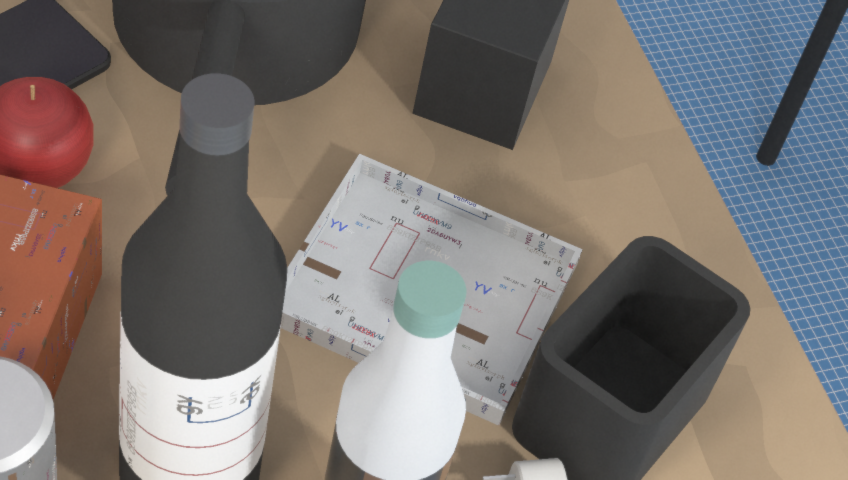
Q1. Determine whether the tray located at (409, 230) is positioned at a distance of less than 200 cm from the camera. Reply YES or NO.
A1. YES

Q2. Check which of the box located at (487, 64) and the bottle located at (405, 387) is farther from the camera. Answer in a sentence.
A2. It's the box.

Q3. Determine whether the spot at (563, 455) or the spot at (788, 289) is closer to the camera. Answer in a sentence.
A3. The spot at (563, 455) is in front.

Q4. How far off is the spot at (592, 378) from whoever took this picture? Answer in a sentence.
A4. I'd estimate 101.5 cm.

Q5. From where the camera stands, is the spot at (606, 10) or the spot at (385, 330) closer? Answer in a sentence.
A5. The spot at (385, 330) is closest.

